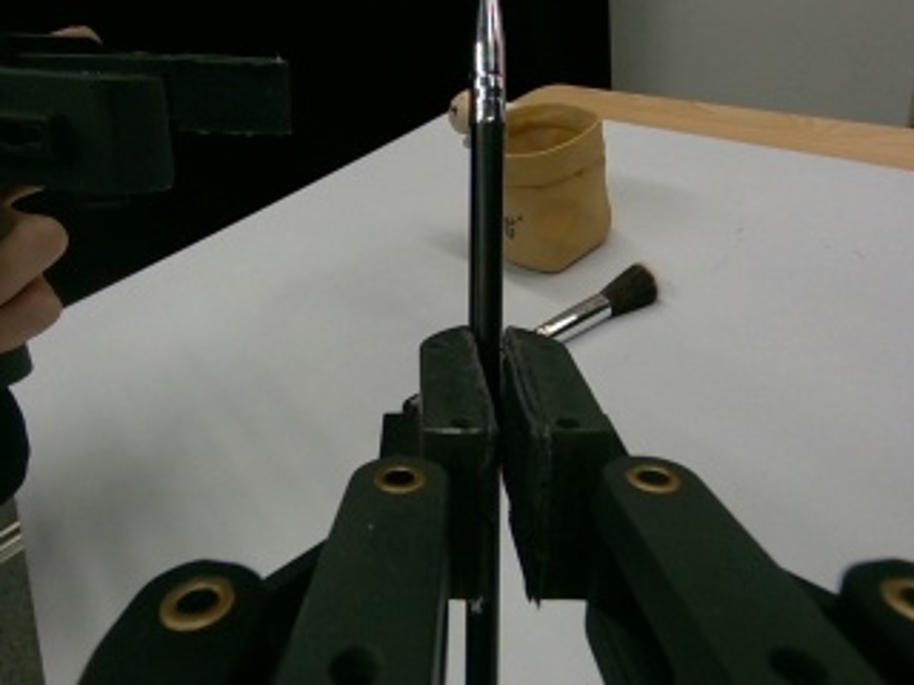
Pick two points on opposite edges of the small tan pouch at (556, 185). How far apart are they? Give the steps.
Physical span ≈ 10.2 cm
Endpoints: (556, 104), (556, 272)
Span in pixels = 272 - 104 = 168 px
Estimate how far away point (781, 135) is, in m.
0.467
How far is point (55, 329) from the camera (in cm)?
47.3
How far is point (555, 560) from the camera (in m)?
0.076
